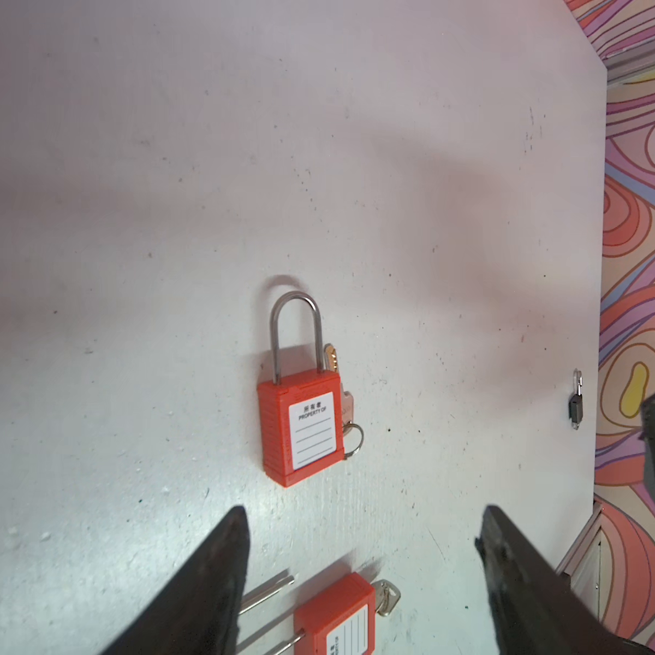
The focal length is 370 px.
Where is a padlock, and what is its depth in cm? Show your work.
Location: (301, 401)
Edges: (258, 391), (340, 384)
Span in pixels = √((340 − 258)² + (391 − 384)²) = 82 px
True span ≈ 4.2 cm
Distance = focal length × true span ÷ span in pixels = 370 × 4.2 ÷ 82 = 19.0 cm
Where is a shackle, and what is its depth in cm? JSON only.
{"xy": [293, 294], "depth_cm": 19.3}
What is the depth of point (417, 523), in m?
0.283
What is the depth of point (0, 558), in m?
0.121
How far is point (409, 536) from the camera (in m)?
0.277
